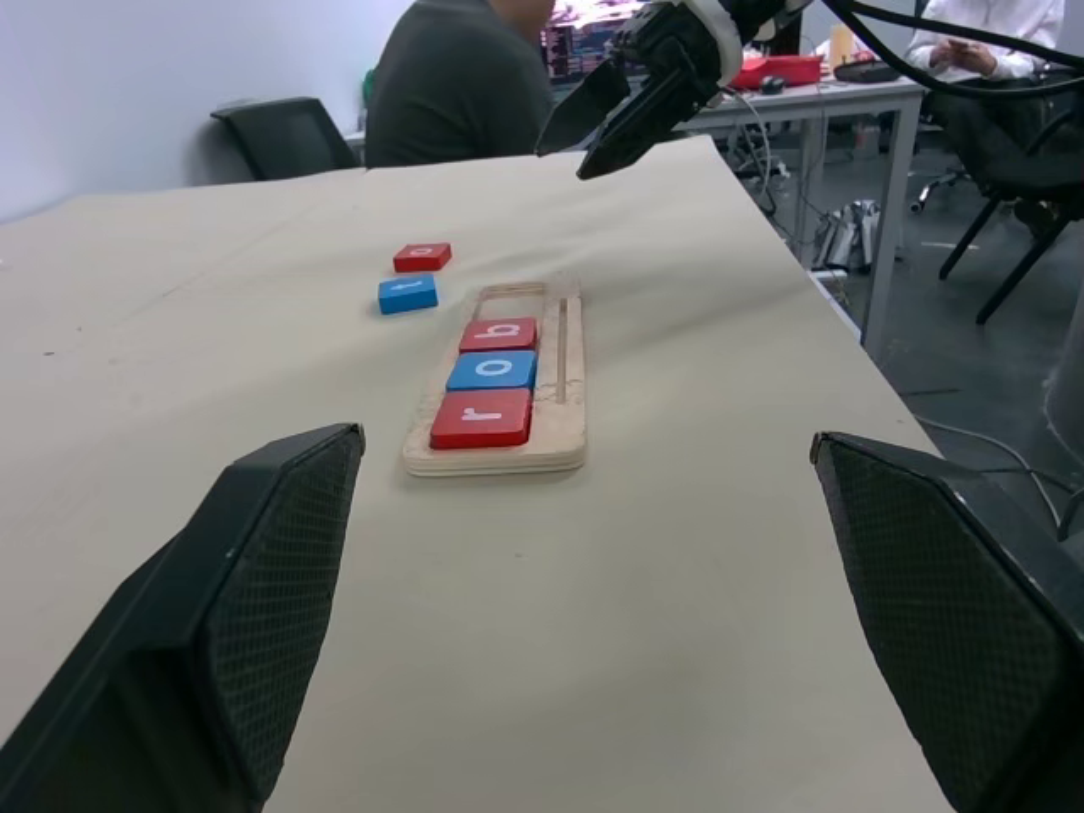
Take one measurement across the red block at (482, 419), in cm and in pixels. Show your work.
True size ~ 3.5 cm
Edge pixels: (436, 419), (529, 419)
Apparent size = 529 - 436 = 93 px
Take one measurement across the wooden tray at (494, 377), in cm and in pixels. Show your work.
True size ~ 6.3 cm
Edge pixels: (432, 380), (583, 373)
Apparent size = sqrt((583 - 432)**2 + (380 - 373)**2) = 151 px
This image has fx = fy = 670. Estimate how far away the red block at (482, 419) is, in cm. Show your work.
Distance from the camera = focal length * true size / apparent size = 670 * 3.5 / 93 = 25.2 cm
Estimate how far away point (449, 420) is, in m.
0.242
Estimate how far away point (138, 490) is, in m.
0.250
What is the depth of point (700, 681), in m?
0.150
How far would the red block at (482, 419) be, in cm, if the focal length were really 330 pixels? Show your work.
Distance from the camera = focal length * true size / apparent size = 330 * 3.5 / 93 = 12.4 cm
